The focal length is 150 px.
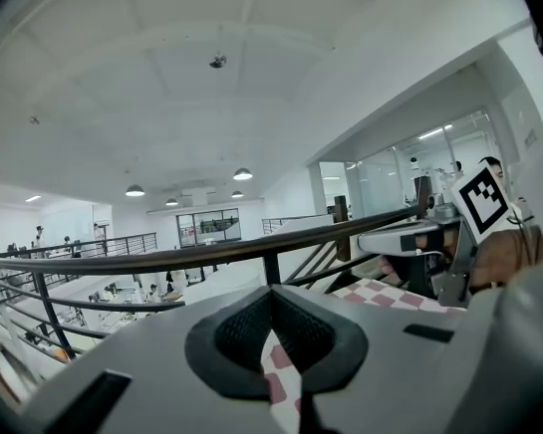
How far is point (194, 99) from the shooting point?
7.405ft

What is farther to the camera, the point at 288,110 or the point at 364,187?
the point at 364,187

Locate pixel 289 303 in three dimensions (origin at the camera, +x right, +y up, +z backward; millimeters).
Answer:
(11, -53, -85)

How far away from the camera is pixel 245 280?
0.327 meters

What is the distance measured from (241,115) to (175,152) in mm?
2281

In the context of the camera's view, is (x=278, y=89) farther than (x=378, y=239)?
Yes

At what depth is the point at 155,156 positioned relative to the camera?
3.572 metres

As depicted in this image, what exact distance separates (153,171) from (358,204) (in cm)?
659.9

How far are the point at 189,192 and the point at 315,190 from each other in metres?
4.769

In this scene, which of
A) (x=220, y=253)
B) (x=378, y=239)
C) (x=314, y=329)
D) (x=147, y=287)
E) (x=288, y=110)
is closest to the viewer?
(x=314, y=329)

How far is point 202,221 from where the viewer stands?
20.422 feet

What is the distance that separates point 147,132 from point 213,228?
14.743 ft

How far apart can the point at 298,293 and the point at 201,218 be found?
22.508 feet

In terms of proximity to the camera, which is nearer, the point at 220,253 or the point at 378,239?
the point at 378,239

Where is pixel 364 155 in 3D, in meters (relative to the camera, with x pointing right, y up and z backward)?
(2.547, 1.648, -3.564)

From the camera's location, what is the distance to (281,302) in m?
0.093

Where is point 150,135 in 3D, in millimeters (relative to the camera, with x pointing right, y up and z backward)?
(-2986, 1991, -2794)

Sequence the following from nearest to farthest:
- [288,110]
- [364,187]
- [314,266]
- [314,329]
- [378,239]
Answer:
[314,329] → [378,239] → [314,266] → [288,110] → [364,187]

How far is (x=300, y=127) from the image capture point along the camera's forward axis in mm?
2817

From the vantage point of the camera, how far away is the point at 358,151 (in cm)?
328.1

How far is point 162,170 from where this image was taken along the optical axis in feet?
14.224

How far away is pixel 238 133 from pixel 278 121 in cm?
111.3

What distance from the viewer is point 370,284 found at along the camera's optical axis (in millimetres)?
602
